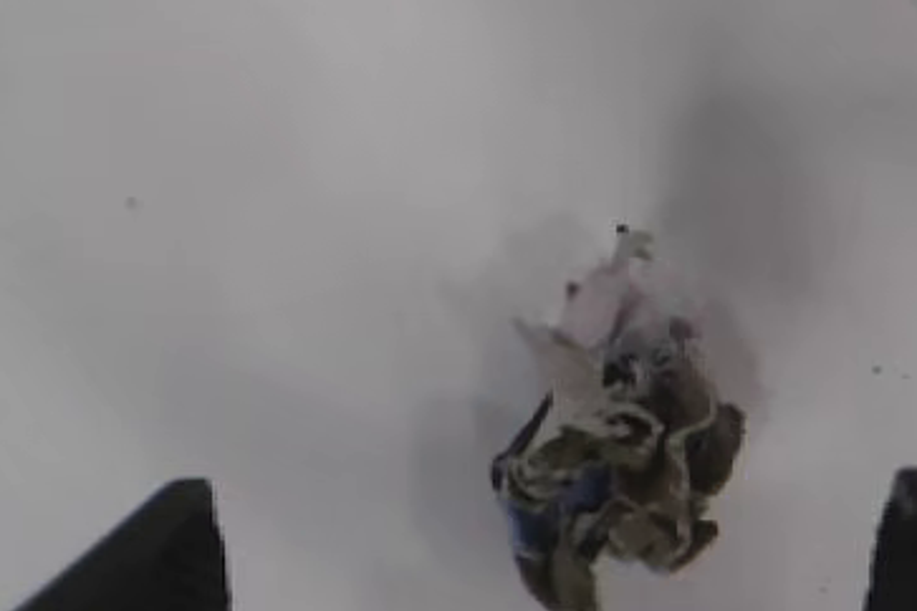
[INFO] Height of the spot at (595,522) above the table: 0.7 in.
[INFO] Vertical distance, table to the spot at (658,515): 0.9 in.
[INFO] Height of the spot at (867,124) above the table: 0.0 in.
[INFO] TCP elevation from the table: 1.7 in.
